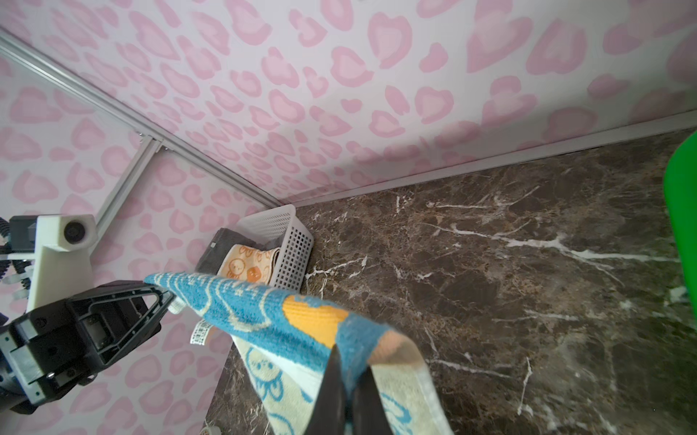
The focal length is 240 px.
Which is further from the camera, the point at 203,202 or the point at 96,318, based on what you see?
the point at 203,202

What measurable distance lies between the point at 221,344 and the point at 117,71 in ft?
2.282

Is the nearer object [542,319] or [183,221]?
[542,319]

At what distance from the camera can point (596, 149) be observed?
31.2cm

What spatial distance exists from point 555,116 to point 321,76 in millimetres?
338

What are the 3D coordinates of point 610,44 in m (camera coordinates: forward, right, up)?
(0.251, 0.272, 0.168)

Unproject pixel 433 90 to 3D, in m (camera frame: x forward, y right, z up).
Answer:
(0.349, 0.125, 0.171)

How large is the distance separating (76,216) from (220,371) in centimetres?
67.9

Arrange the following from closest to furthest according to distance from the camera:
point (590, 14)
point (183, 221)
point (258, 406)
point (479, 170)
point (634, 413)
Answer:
point (634, 413)
point (590, 14)
point (479, 170)
point (258, 406)
point (183, 221)

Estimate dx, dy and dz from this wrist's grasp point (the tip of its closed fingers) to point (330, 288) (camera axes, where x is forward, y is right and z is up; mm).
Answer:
(434, -34, -93)

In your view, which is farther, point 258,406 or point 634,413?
point 258,406

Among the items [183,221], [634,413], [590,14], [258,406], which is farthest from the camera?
[183,221]

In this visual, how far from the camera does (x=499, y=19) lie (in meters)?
0.260

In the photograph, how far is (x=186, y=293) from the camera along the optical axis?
19.8 centimetres

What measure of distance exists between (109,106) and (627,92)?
3.093 ft

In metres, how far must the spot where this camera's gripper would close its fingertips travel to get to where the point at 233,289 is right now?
0.094

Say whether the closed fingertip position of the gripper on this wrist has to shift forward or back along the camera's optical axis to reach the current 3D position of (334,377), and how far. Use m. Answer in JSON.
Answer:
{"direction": "back", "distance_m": 0.020}

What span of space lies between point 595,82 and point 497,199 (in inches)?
6.32

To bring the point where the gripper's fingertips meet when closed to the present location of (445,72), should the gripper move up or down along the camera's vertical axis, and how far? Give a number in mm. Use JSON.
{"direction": "up", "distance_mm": 231}

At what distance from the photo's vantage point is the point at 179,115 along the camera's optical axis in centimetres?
57.8

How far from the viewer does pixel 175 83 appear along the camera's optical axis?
48.8 cm

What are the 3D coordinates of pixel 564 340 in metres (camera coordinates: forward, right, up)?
(0.260, 0.233, -0.123)

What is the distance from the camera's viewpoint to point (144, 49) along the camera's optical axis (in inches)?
17.10

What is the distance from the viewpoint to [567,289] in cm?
27.5

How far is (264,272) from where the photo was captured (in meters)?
0.655

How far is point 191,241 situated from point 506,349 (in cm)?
76.7

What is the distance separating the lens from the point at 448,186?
0.436 m
